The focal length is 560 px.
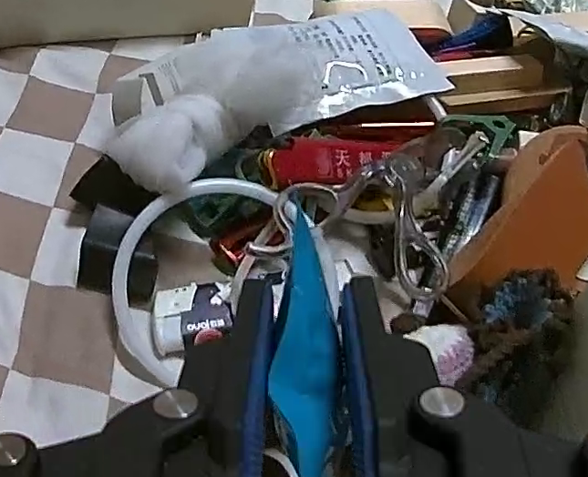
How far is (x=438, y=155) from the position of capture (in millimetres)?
232

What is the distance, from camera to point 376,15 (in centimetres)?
28.0

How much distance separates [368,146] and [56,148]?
0.14m

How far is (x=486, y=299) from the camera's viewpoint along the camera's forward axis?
0.642ft

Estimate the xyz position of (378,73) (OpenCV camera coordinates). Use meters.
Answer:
(0.040, -0.077, 0.253)

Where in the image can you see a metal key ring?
(405,209)

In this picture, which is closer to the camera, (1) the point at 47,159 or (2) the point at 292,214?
(2) the point at 292,214

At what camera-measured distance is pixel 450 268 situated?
8.42 inches

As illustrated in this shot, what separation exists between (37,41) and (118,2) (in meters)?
0.05

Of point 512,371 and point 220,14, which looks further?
point 220,14

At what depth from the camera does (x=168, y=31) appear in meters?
0.30

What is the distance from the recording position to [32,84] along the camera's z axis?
26.3 centimetres

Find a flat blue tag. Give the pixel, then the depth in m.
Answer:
[304, 369], 0.109 m

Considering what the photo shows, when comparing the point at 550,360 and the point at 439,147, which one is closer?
the point at 550,360

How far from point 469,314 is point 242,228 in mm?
95

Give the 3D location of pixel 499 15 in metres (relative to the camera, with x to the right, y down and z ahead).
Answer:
(0.123, -0.129, 0.298)

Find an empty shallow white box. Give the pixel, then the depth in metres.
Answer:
[36, 4], 0.260 metres

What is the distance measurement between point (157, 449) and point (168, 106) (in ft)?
0.53

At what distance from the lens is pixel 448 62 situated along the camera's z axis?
27.8 cm

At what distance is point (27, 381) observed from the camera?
0.18 metres
